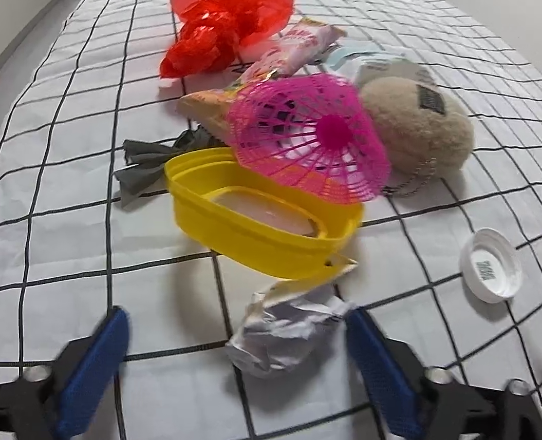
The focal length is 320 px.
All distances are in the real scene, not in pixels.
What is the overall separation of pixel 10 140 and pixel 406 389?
0.258 m

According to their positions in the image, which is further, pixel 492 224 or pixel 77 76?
pixel 77 76

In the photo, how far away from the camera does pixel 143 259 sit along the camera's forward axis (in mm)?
128

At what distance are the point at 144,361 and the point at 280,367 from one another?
5.3 cm

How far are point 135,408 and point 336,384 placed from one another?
0.076 metres

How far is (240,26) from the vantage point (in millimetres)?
195

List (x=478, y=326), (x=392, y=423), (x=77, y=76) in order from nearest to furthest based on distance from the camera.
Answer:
(x=392, y=423) < (x=478, y=326) < (x=77, y=76)

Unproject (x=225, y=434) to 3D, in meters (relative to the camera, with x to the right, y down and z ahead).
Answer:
(-0.014, 0.076, 0.093)

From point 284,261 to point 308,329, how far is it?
0.86 inches

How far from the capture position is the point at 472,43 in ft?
1.142

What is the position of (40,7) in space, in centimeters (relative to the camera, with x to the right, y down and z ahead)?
(-161.1, -158.1, 142.8)

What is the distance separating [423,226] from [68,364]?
164 millimetres

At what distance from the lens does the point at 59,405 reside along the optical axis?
0.179 ft

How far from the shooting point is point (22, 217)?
0.429 ft

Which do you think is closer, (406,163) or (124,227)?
(124,227)

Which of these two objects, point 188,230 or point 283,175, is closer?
point 188,230

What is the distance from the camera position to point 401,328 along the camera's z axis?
12.1 centimetres

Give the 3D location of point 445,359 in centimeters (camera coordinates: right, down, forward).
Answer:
(7.9, 6.0, 11.4)

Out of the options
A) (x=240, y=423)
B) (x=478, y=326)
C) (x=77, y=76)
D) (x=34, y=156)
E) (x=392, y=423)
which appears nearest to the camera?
(x=392, y=423)

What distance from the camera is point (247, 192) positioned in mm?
150

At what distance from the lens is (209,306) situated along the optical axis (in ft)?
0.393

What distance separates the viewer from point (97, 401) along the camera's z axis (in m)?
0.072

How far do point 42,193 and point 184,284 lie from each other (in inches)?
3.98
